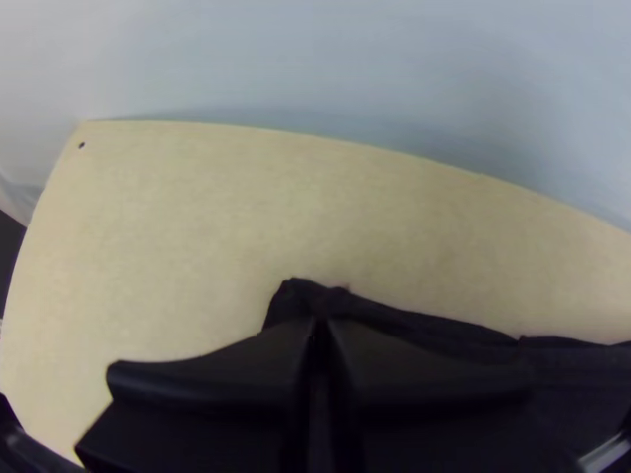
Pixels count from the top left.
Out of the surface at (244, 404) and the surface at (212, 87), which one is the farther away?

The surface at (212, 87) lies farther out.

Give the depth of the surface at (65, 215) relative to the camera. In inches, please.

6.6 inches, roughly.

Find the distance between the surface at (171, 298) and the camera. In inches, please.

The surface at (171, 298) sits about 5.9 inches away.

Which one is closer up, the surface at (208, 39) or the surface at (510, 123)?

Should be the surface at (208, 39).

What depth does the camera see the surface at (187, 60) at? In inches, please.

6.1 inches, roughly.

